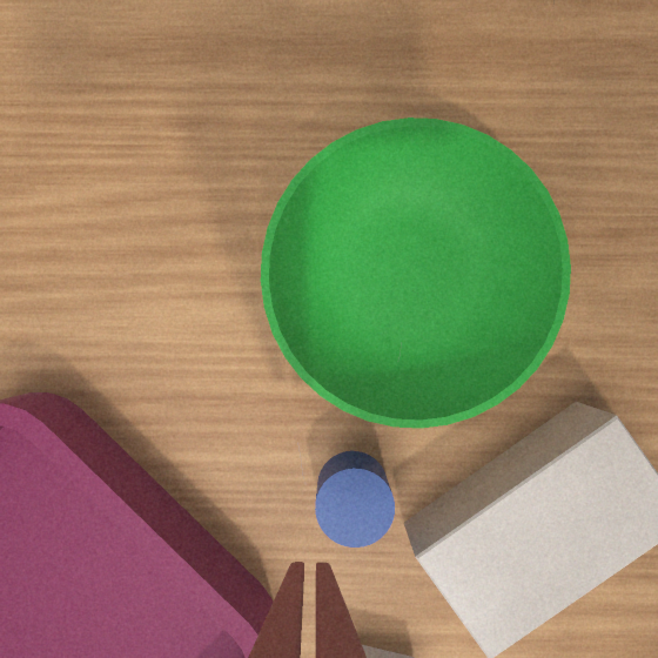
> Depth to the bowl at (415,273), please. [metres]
0.183 metres.
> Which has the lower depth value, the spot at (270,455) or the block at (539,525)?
The block at (539,525).
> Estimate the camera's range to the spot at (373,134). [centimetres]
16.0 centimetres.
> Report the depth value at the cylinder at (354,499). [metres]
0.167 metres.
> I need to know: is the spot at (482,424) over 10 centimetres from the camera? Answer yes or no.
Yes.
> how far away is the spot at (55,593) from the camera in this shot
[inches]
7.4 inches.
